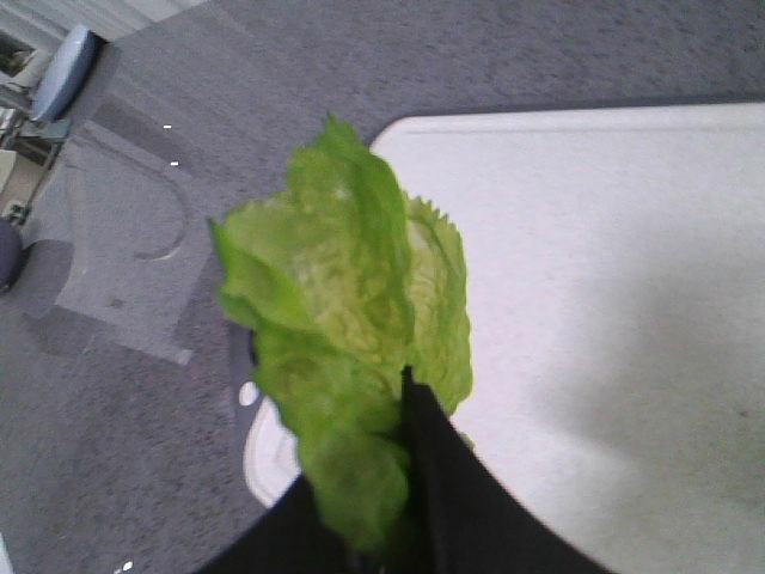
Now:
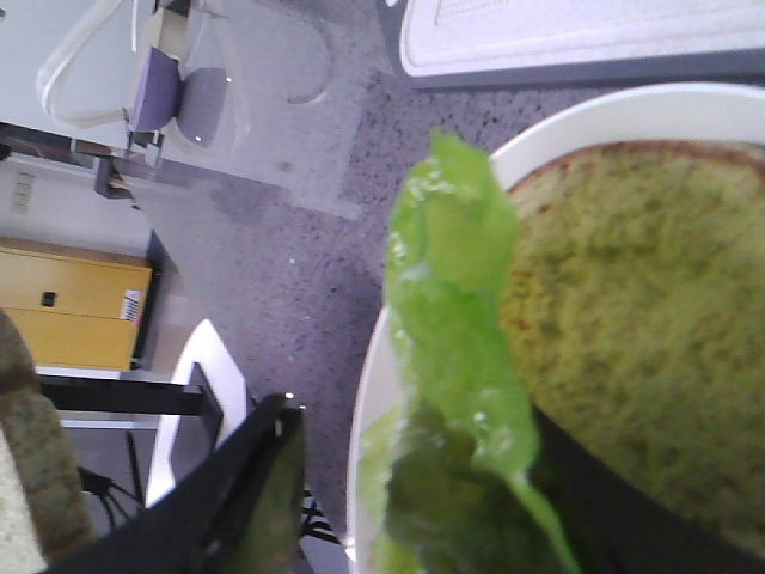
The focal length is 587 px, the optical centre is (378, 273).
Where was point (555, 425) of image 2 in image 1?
on the gripper
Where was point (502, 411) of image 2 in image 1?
moved
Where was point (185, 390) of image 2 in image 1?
out of view
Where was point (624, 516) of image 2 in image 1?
on the gripper
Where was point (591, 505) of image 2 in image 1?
on the gripper
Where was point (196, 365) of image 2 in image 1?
out of view
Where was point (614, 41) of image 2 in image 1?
out of view
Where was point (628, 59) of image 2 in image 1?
out of view
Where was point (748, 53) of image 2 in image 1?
out of view
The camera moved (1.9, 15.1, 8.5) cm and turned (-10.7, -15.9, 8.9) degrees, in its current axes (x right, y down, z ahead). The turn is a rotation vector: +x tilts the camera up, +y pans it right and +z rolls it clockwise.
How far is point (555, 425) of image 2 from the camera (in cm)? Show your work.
Same point in image 1: it moves with the camera, so can't triangulate
Estimated depth ≈ 9.5 cm
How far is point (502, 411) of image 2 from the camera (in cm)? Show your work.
Same point in image 1: it moved, so can't triangulate
Estimated depth ≈ 9.0 cm
